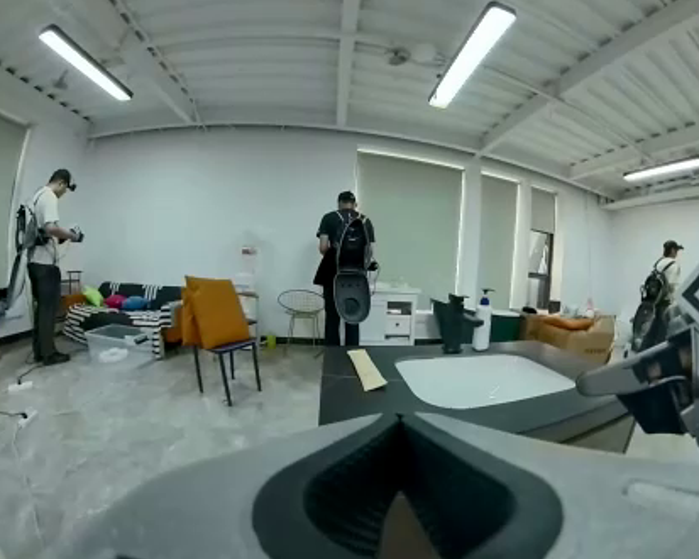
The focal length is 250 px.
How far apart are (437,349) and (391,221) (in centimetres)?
275.1

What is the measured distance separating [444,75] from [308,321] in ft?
9.488

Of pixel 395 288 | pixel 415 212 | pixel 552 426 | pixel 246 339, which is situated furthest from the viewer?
pixel 415 212

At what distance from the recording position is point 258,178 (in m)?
3.091

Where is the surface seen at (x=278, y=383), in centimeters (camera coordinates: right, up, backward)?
(-63.2, -88.7, -212.4)

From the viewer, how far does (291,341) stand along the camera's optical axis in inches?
124.46

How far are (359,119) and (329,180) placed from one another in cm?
86.3

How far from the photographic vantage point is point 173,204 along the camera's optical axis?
2.986 metres

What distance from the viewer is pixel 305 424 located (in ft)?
5.098

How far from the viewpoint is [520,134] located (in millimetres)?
2690

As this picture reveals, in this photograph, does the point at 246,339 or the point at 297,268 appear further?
the point at 297,268

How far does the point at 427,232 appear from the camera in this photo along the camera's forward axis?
11.035ft

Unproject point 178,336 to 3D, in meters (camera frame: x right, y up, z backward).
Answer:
(-1.874, -0.590, -2.585)

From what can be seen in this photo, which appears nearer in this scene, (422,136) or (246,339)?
(246,339)

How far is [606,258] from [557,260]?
144.2 centimetres

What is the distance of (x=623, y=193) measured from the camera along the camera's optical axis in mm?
3126

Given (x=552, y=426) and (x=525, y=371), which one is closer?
(x=552, y=426)

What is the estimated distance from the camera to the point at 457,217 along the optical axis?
11.177ft

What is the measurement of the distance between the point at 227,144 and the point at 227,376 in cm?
275.0

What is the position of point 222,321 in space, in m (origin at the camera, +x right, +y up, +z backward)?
(-0.925, -0.291, -1.805)

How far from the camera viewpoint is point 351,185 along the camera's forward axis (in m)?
3.210

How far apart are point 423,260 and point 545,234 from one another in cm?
245.8

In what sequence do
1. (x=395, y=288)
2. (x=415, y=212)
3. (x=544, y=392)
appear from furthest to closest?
(x=415, y=212) > (x=395, y=288) > (x=544, y=392)
